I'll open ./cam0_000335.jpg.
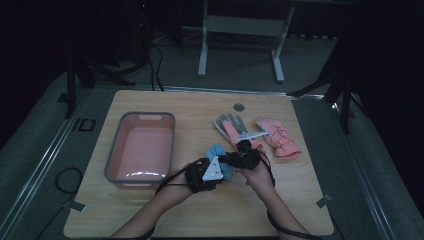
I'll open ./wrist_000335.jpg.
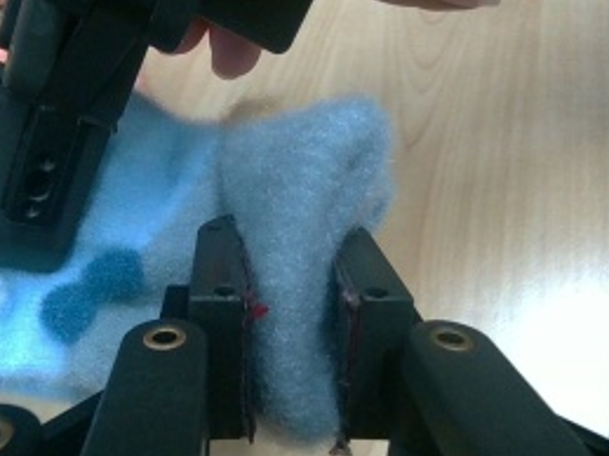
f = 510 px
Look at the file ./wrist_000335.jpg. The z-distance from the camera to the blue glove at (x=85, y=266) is 10.1 centimetres.
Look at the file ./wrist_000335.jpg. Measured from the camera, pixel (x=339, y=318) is 8.4 centimetres away.
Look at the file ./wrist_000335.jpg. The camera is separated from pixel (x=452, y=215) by 20.2 centimetres.
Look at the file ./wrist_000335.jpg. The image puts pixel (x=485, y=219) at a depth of 20.1 centimetres.
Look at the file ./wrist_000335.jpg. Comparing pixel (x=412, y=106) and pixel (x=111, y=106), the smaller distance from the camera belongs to pixel (x=111, y=106).
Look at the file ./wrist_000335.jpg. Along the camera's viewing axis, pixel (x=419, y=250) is 19.6 centimetres out.
